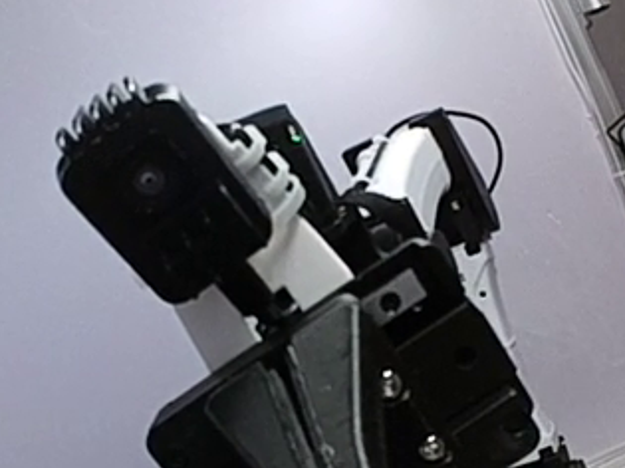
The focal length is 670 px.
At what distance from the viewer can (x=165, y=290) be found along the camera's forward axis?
0.162 meters

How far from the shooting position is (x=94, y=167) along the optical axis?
0.147 meters

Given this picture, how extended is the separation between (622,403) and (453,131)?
45.4 cm

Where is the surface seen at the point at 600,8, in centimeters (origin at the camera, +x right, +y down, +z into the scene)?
(33.5, -27.8, 72.0)

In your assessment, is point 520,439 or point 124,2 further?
point 124,2

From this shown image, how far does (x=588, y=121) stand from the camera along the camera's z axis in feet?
2.439

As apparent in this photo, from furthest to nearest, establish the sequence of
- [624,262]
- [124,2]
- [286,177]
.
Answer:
[124,2] → [624,262] → [286,177]

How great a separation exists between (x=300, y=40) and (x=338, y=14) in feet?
0.179

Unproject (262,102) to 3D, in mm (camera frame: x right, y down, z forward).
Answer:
(-60, -158, 790)

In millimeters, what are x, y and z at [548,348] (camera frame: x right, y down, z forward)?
(284, 133, 758)

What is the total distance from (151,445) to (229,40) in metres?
0.689

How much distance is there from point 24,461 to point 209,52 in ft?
1.999

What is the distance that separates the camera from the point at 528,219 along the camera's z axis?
0.757m

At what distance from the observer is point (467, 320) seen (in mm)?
178

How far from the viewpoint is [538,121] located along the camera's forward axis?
2.465 ft

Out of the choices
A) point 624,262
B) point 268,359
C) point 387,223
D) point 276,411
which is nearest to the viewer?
point 276,411

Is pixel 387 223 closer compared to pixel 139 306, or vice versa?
pixel 387 223

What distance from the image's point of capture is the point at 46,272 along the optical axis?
0.835 m

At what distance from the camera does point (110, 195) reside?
151mm

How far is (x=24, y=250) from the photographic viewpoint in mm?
838

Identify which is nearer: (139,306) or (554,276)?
(554,276)

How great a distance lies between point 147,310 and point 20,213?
223mm

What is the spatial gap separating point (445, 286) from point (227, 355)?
6.7cm
